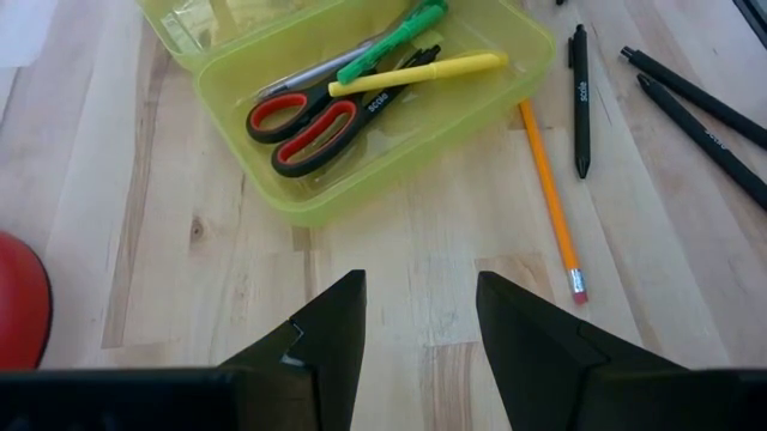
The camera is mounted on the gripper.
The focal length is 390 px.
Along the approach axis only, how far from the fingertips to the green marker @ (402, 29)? around 22.8 centimeters
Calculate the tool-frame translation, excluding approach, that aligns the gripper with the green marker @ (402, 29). 0.1 centimeters to the right and 9.1 centimeters up
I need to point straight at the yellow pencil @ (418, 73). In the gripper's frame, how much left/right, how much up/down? 1.2 centimeters to the right and 5.9 centimeters up
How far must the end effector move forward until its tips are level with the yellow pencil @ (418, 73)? around 19.3 centimeters
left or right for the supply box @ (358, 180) left
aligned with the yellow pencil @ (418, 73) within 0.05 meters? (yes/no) no
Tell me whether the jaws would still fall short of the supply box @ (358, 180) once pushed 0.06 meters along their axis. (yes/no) yes
